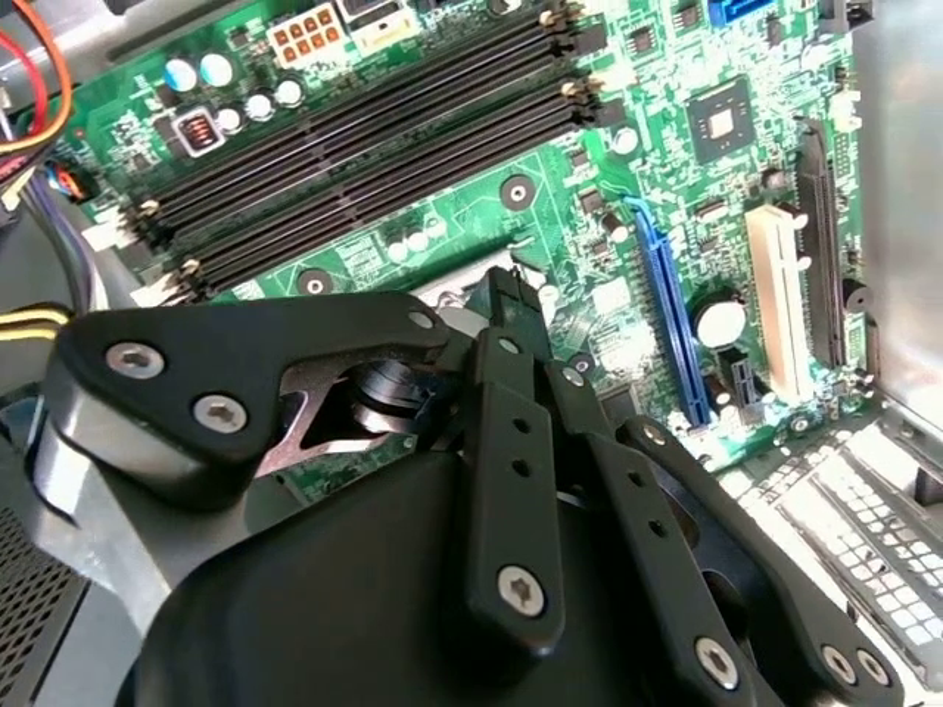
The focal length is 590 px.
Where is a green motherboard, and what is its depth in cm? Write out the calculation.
Pixel: (650, 155)
Edges: (87, 234), (861, 234)
Apparent size = 861 - 87 = 774 px
Actual size ~ 26.2 cm
Distance = focal length * actual size / apparent size = 590 * 26.2 / 774 = 20.0 cm
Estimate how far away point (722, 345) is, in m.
0.233
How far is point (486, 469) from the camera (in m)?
0.080
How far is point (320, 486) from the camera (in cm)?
23.6
